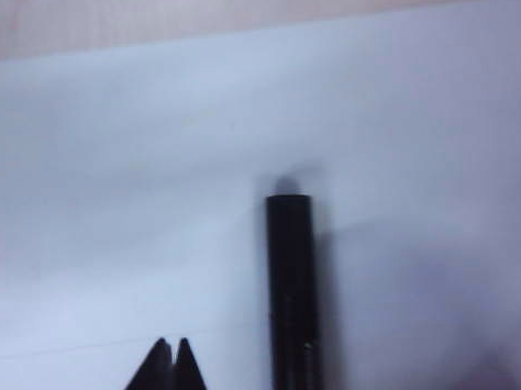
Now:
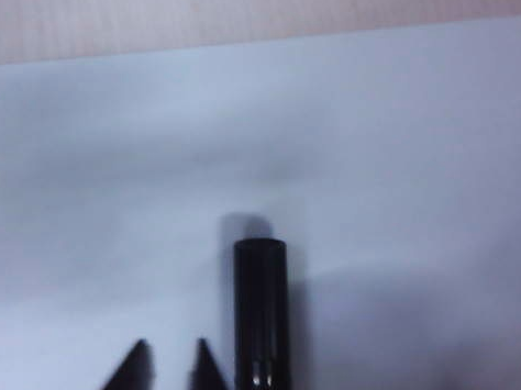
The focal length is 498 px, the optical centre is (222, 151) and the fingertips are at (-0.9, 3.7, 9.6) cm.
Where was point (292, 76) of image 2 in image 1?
[316, 54]
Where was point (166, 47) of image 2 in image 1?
[206, 33]
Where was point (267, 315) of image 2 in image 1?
[295, 256]
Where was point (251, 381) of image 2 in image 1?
[282, 314]
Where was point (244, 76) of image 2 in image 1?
[273, 55]
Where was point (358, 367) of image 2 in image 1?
[382, 309]
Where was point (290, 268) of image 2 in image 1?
[316, 220]
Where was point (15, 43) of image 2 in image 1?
[83, 35]
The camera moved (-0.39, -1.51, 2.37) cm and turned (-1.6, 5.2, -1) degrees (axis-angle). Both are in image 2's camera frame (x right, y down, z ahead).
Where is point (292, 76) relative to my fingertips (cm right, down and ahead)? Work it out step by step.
In image 1: (316, 54)
Lens distortion: small
Corrected for the turn = (316, 54) rotated by (1.6, -5.2, 1) degrees = (272, 42)
Shift in y = 42 - 76 = -34 px
Pixels from centre = 42 - 151 = -109 px
Depth = (focal length × move down - pixels from centre × move ahead) / shift = (498 × (-1.51) - (-109) × 2.37) / (-34) = (-751.98 - (-258.33)) / (-34) = -493.65 / (-34) = 14.5 cm
Right of the camera = (x - centre x) × depth / focal length = (292 - 222) × 14.5 / 498 = 2.0 cm
Down from the camera = (y - centre y) × depth / focal length = (76 - 151) × 14.5 / 498 = -2.2 cm
Offset = (right, down, depth) - fingertips = (2.0, -2.2, 14.5) - (-0.9, 3.7, 9.6) = (2.9, -5.9, 4.9) cm
Between the fingers? no
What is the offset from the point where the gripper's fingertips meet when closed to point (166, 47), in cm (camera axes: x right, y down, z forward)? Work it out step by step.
In image 1: (206, 33)
Lens distortion: small
Corrected for the turn = (206, 33) rotated by (1.6, -5.2, 1) degrees = (162, 17)
Shift in y = 17 - 47 = -30 px
Pixels from centre = 17 - 151 = -134 px
Depth = (focal length × move down - pixels from centre × move ahead) / shift = (498 × (-1.51) - (-134) × 2.37) / (-30) = (-751.98 - (-317.58)) / (-30) = -434.4 / (-30) = 14.5 cm
Right of the camera = (x - centre x) × depth / focal length = (166 - 222) × 14.5 / 498 = -1.6 cm
Down from the camera = (y - centre y) × depth / focal length = (47 - 151) × 14.5 / 498 = -3.0 cm
Offset = (right, down, depth) - fingertips = (-1.6, -3.0, 14.5) - (-0.9, 3.7, 9.6) = (-0.7, -6.7, 4.9) cm
Between the fingers? no
